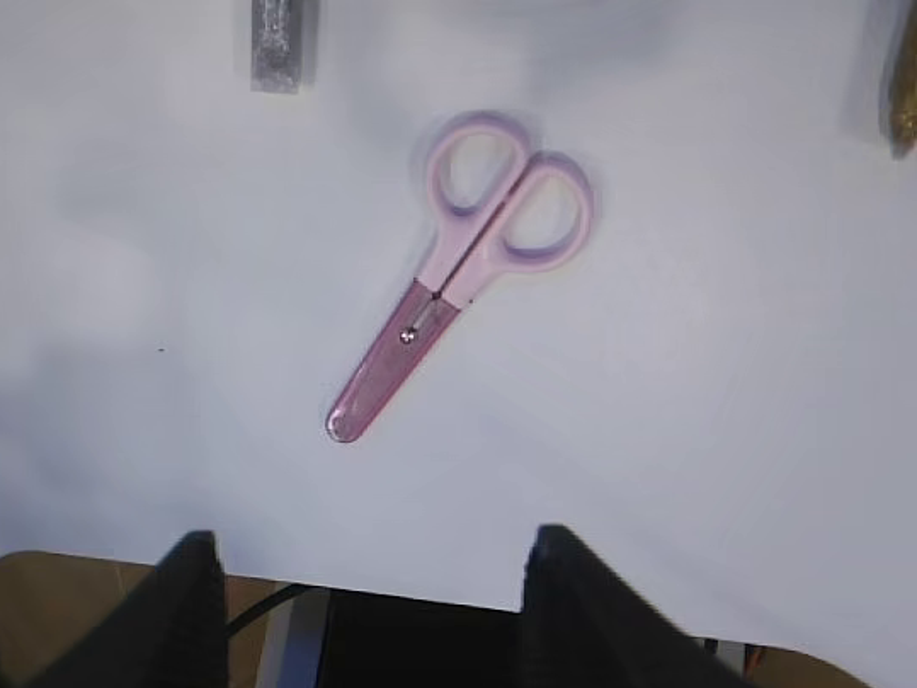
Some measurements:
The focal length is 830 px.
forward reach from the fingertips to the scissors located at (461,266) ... 15.1 centimetres.
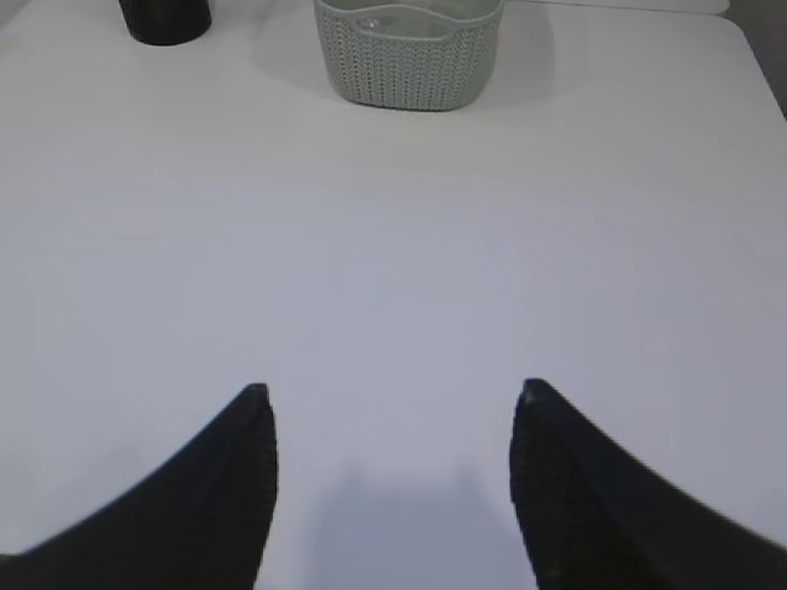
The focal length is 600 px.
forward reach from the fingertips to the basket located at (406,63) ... 40.3 centimetres.
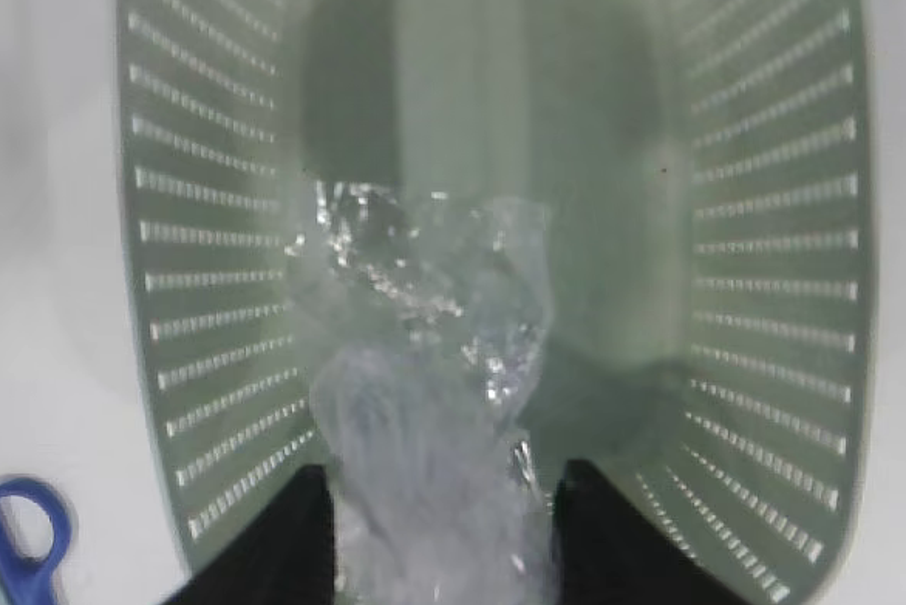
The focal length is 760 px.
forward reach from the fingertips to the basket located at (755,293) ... 9.1 centimetres.
